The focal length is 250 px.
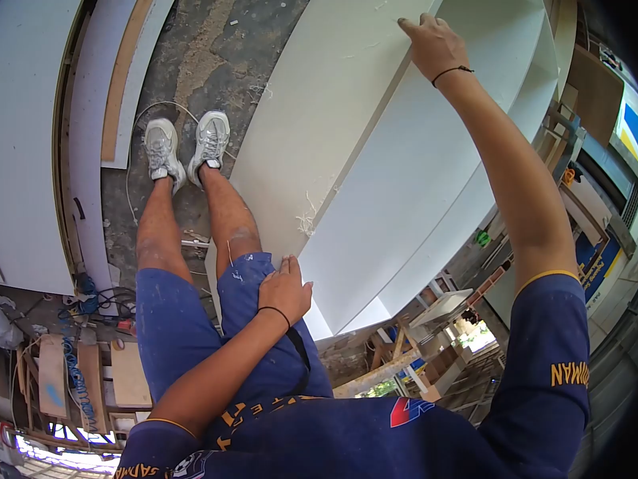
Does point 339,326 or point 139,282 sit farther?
point 339,326

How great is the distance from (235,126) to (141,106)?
0.33 metres

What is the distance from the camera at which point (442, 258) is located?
1.20m

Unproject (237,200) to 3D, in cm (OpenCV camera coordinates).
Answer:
(-20.9, -10.1, 60.4)

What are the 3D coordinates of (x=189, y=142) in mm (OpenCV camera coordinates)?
(-411, -316, 674)

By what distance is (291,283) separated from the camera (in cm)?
42.5

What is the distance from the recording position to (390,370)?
2834 millimetres

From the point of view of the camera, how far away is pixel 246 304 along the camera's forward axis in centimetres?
41.9

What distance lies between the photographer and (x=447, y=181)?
69.2 centimetres

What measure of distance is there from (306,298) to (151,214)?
15.42 inches

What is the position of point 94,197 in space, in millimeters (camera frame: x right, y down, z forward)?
(-776, -147, 584)

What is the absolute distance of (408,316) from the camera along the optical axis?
4.00m

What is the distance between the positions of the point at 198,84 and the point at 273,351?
2.430 feet

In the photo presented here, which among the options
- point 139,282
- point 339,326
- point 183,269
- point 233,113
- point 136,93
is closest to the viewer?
point 139,282

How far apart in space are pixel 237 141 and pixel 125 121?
15.55 inches

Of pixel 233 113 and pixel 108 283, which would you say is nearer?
pixel 233 113

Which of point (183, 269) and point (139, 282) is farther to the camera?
point (183, 269)

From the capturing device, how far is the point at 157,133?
0.55 m

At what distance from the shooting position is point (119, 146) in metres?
0.53

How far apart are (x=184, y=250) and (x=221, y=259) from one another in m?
0.61

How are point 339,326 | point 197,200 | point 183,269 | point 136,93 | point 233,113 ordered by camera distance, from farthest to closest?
point 339,326 > point 197,200 > point 233,113 > point 136,93 > point 183,269

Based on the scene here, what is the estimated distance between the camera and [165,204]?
529 mm

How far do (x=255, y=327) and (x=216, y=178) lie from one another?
46.9 cm
